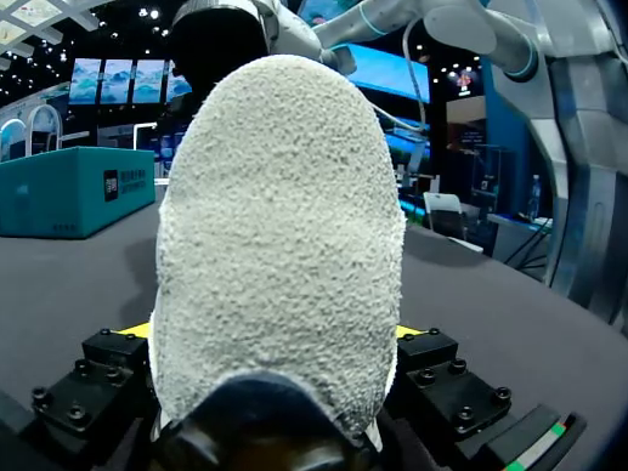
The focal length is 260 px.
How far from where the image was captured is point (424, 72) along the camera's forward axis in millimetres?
3627

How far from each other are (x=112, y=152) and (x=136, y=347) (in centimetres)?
44.7

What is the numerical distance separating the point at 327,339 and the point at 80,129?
5843mm

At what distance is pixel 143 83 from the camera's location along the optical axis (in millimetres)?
3464

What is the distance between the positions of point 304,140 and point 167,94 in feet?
17.391

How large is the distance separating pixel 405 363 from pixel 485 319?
0.164m

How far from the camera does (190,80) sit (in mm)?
153

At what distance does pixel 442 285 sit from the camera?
0.797 ft

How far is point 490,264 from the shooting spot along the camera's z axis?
1.015ft

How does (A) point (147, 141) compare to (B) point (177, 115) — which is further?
(A) point (147, 141)

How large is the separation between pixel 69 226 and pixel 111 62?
5.496 m

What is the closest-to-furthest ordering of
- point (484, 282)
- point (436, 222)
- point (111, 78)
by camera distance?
1. point (484, 282)
2. point (436, 222)
3. point (111, 78)

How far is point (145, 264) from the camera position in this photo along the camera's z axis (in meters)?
0.232

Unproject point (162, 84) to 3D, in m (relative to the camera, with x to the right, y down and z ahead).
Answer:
(-2.800, -2.904, 3.640)

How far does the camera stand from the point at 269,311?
5.2cm

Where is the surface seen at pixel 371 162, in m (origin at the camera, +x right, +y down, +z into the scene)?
(0.014, -0.018, 0.061)

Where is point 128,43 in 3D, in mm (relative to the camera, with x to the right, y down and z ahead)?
(-3405, -3729, 2873)

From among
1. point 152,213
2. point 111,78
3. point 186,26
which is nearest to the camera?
point 186,26

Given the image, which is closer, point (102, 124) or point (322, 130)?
point (322, 130)

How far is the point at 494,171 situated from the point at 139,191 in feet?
7.910

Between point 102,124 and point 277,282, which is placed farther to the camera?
point 102,124

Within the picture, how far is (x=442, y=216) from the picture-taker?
1.789 m

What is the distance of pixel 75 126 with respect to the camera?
305.0cm
